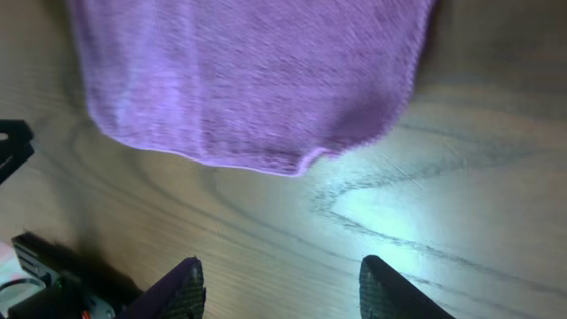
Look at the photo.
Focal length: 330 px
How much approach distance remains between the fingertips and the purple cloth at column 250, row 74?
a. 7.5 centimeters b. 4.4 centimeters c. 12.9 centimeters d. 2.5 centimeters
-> c. 12.9 centimeters
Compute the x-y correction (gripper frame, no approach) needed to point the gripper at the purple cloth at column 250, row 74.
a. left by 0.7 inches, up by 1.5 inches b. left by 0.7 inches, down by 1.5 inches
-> a. left by 0.7 inches, up by 1.5 inches
